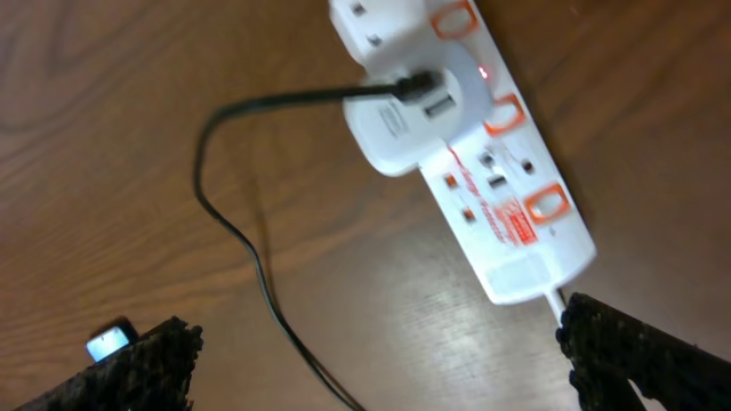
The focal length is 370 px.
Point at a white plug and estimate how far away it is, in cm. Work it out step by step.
Position in the image: (402, 130)
Edges: (359, 142), (478, 67)
Size in the image = sqrt((478 - 359)**2 + (142 - 67)**2) = 141 px
Real size ~ 6.5 cm
Distance = focal length * real size / size in the image = 370 * 6.5 / 141 = 17.1 cm
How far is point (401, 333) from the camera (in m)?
0.28
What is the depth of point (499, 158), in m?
0.20
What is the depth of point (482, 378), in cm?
26.8
